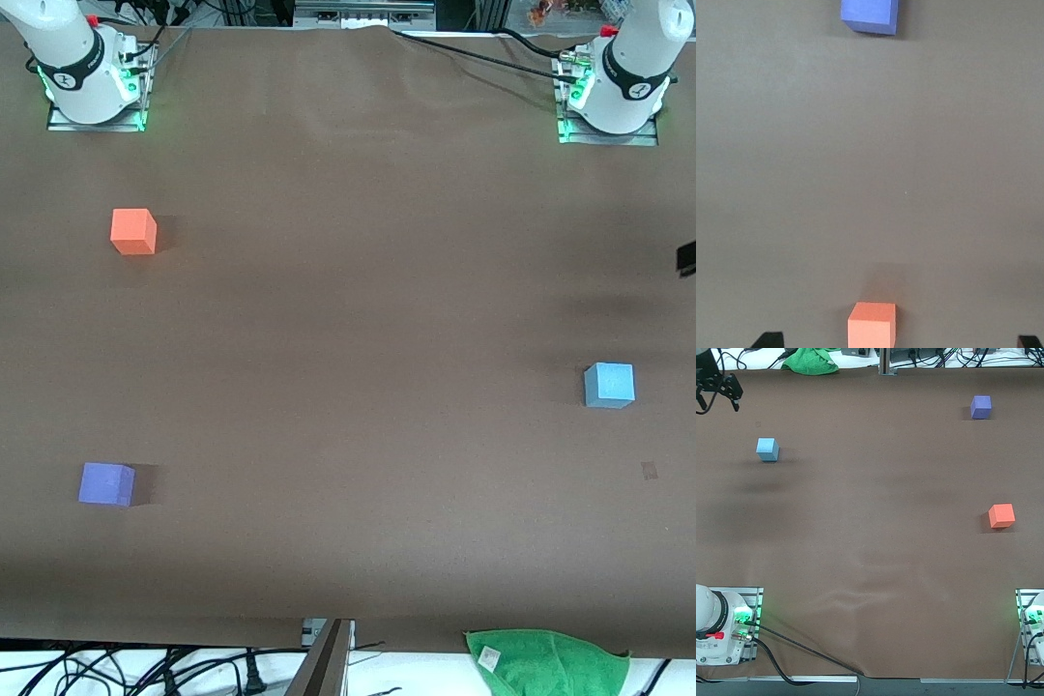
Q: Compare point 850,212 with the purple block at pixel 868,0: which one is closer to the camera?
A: The purple block at pixel 868,0.
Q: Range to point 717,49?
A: Roughly 58.5 cm from the viewpoint.
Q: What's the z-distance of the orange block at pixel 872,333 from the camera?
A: I'd estimate 54.5 cm.
